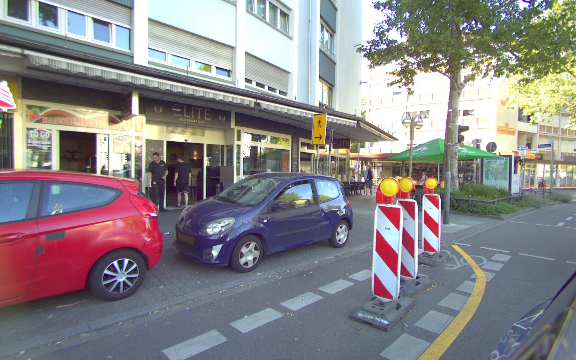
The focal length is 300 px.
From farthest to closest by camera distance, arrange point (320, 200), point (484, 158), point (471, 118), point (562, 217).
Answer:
point (471, 118)
point (484, 158)
point (562, 217)
point (320, 200)

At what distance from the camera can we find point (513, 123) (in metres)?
30.5

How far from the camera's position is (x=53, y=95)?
7540mm

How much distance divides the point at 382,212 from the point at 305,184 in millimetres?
5909

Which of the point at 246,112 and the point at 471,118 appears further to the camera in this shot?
the point at 471,118

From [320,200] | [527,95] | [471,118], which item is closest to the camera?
[320,200]

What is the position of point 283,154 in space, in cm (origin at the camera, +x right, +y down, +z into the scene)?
(-5, -99, 1409)

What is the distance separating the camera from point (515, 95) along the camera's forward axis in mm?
26830

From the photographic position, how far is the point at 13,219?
2864mm

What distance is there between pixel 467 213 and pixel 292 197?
7714 mm

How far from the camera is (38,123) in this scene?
7380mm

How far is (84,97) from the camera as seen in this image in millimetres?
8009

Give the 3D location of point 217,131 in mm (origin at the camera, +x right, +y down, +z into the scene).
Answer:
(-2542, -1675, 11423)

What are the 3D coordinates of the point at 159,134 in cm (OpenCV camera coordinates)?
(-418, -135, 1001)

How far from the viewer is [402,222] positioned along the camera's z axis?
916cm

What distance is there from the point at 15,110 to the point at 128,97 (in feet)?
8.11

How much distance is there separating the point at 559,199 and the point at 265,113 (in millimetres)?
16127

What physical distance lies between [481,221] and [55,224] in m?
10.5

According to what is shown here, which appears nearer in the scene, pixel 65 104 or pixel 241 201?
pixel 241 201

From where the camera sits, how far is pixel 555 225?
871cm

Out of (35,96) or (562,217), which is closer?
(35,96)

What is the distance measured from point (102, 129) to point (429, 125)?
104 feet

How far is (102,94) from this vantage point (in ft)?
27.1
